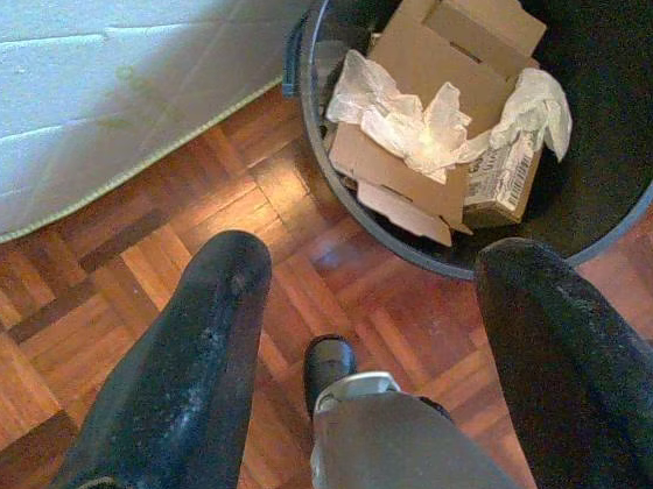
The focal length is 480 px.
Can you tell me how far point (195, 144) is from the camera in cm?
60.9

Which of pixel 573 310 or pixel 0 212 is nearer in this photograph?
pixel 573 310

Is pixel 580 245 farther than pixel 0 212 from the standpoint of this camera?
No

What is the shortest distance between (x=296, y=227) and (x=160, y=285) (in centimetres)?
18.7

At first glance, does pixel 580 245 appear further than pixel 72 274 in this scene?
No

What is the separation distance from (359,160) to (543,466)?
39.1 centimetres

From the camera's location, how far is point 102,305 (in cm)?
60.0

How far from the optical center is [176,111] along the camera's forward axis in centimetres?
50.3

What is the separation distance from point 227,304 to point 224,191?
0.558 m

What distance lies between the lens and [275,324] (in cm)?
62.2

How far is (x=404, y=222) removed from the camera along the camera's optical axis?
437 mm

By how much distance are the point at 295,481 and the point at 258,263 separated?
0.606 m

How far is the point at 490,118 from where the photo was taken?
47.0 cm

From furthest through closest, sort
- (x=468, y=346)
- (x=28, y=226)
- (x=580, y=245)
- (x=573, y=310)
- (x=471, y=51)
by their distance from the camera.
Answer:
(x=468, y=346)
(x=28, y=226)
(x=471, y=51)
(x=580, y=245)
(x=573, y=310)

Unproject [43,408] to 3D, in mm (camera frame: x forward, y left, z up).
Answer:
(602, 352, -204)

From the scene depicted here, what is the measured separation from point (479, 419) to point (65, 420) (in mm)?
527

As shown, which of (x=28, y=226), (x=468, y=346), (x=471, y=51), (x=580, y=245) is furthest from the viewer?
(x=468, y=346)

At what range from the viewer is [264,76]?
1.797 ft

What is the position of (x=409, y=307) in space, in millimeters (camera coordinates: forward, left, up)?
(623, -109, -84)

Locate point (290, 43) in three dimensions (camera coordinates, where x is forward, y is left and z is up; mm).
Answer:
(381, 29, 162)

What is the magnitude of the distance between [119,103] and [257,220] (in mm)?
238

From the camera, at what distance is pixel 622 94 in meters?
0.383

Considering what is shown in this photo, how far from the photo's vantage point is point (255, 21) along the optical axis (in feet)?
1.395
